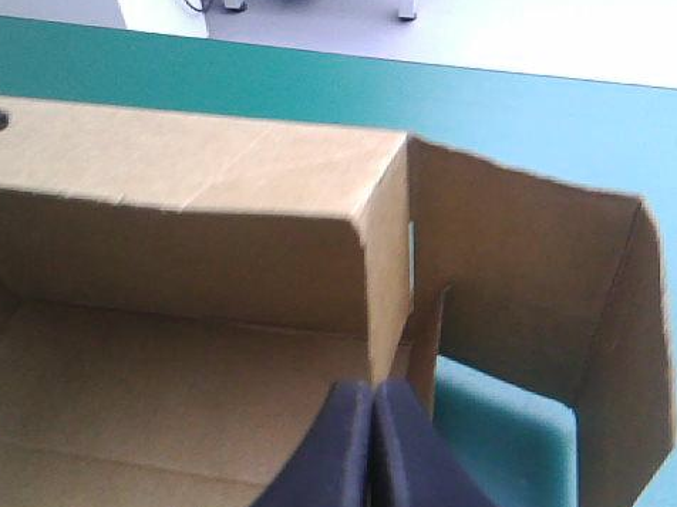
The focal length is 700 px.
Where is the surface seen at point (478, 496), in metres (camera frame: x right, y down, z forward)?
(0.017, 0.029, 0.083)

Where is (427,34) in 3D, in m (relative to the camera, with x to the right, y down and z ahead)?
(0.270, -0.664, 2.119)

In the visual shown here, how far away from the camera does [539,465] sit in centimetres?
40.9

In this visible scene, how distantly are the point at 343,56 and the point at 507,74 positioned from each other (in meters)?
0.157

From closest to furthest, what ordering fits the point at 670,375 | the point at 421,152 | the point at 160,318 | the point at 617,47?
the point at 670,375, the point at 421,152, the point at 160,318, the point at 617,47

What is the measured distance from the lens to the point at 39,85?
0.676 metres

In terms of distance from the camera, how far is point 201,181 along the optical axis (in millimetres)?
280

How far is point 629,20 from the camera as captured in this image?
2.112m

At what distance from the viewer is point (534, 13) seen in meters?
2.165

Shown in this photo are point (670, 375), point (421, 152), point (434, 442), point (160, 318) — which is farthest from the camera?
point (160, 318)

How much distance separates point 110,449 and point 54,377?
2.59 inches

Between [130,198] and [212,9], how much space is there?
2.157m

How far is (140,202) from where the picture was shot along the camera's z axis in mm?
270

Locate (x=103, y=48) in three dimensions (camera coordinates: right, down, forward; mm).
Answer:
(-234, -204, 710)

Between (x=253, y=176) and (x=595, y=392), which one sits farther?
(x=595, y=392)

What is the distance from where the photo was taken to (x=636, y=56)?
6.556 ft

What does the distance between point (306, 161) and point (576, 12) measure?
2134 millimetres

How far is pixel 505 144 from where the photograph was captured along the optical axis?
58.5 centimetres

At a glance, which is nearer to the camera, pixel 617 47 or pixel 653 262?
pixel 653 262

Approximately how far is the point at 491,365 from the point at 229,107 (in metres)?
0.349

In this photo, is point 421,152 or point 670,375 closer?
point 670,375

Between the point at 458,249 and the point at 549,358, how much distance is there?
3.62 inches

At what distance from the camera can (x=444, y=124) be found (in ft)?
1.990
